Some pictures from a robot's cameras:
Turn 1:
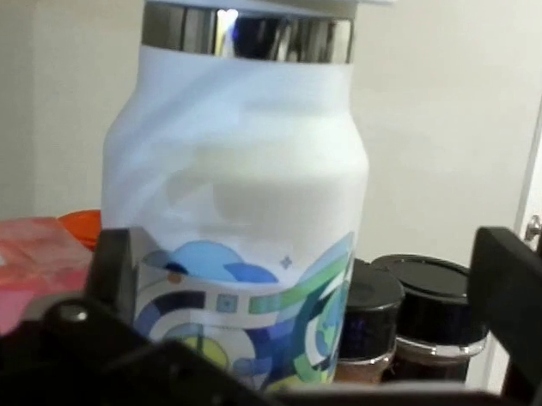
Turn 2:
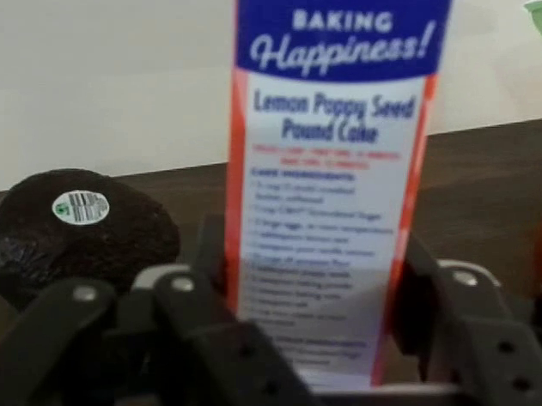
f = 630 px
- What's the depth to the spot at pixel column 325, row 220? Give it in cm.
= 13.2
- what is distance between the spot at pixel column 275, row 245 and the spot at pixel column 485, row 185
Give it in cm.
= 29.7
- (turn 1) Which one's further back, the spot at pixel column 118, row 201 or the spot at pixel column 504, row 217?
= spot at pixel column 504, row 217
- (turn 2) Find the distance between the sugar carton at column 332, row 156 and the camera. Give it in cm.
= 12.4
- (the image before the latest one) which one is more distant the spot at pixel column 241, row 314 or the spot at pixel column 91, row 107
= spot at pixel column 91, row 107
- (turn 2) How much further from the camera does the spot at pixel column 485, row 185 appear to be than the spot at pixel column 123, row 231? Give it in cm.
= 14.5
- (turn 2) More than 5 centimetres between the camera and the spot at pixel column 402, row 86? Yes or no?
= Yes
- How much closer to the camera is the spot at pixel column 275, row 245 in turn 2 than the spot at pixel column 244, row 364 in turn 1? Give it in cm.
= 2.7
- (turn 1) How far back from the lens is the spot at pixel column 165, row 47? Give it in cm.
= 15.3
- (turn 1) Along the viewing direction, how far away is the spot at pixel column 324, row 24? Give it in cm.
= 15.2
